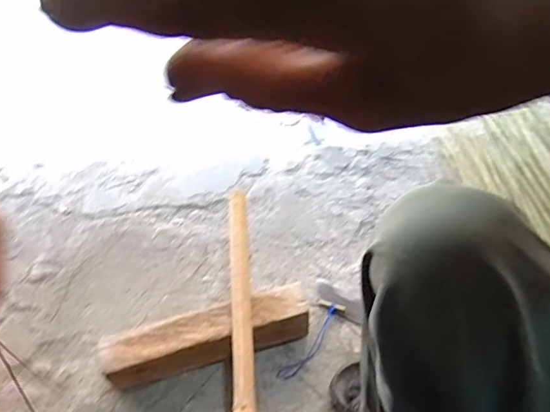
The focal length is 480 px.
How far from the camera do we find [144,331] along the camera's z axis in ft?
2.303

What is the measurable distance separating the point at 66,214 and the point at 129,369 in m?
0.390

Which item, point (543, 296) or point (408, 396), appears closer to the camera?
point (543, 296)

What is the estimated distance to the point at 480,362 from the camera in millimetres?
278

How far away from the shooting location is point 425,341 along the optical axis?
281 mm

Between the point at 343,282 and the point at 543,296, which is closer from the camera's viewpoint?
the point at 543,296

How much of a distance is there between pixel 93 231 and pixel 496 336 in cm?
80.3

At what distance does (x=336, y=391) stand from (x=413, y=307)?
0.454 meters

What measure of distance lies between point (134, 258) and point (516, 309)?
2.360 ft

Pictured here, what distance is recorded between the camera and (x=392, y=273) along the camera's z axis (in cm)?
28.1

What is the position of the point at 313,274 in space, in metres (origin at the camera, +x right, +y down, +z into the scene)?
(0.068, 0.121, 0.832)

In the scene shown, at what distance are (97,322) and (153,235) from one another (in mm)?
188

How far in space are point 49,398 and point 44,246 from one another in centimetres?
28.2

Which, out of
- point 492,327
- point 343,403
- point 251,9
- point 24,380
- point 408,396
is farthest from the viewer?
point 24,380

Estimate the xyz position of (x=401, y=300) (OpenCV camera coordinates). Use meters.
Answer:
(0.075, 0.056, 0.280)

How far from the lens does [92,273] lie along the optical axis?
0.869m

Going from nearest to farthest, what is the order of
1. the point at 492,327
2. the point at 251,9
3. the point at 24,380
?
the point at 251,9, the point at 492,327, the point at 24,380

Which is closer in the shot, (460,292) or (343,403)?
(460,292)

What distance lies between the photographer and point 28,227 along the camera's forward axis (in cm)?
91.9

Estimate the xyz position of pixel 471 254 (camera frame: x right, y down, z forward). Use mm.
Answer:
(111, 28, 269)

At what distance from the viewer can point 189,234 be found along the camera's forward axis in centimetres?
89.7

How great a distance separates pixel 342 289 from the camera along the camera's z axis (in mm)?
800

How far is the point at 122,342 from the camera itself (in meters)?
0.694
